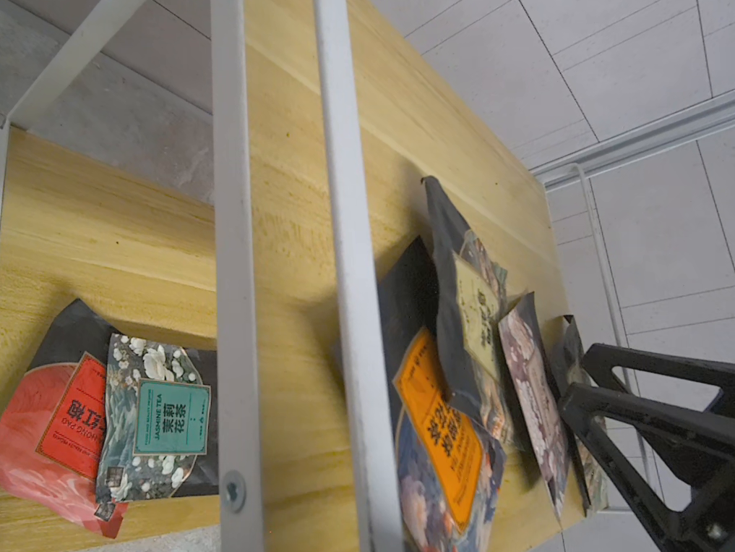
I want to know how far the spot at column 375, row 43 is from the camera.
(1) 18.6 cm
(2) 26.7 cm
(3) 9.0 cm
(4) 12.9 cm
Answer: 1
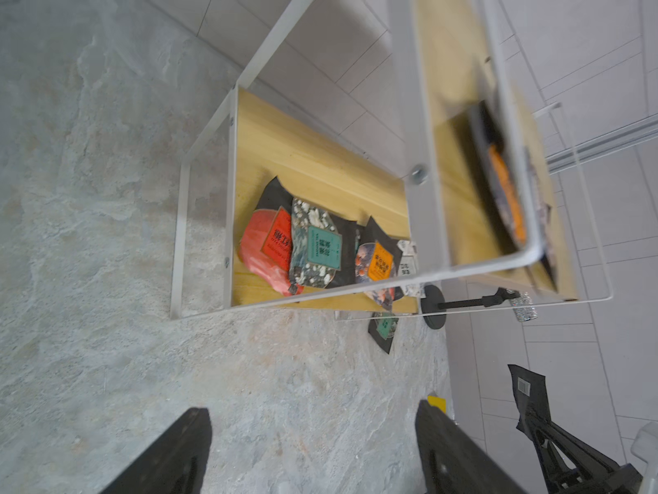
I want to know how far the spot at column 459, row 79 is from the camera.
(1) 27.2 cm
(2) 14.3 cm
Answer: 2
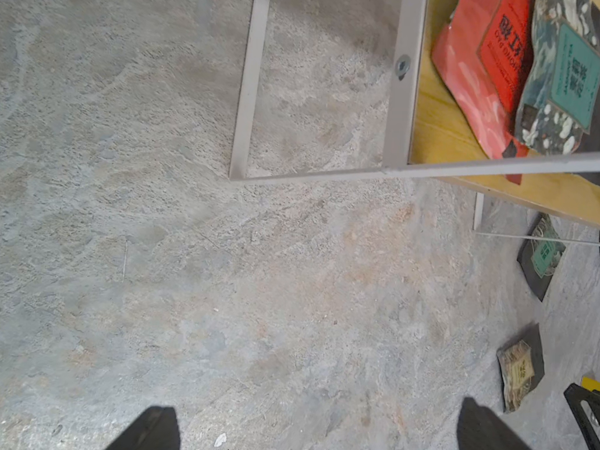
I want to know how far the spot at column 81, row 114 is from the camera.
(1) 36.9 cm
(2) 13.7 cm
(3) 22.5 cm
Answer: 3
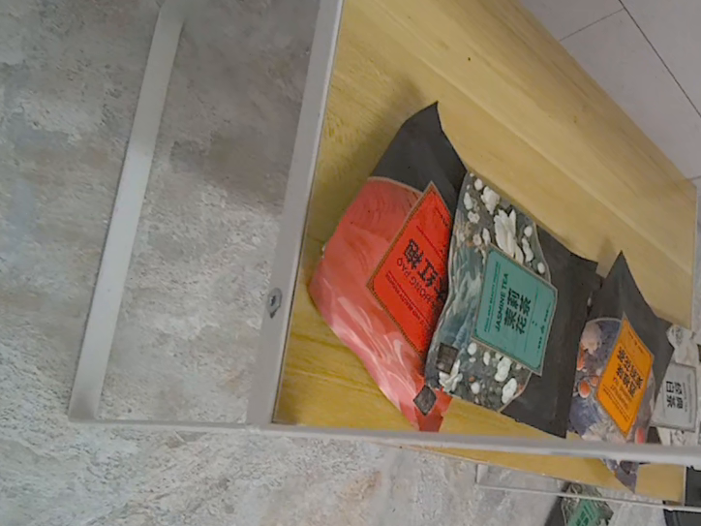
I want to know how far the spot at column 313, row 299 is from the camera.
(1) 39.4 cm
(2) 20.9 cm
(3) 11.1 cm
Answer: 2
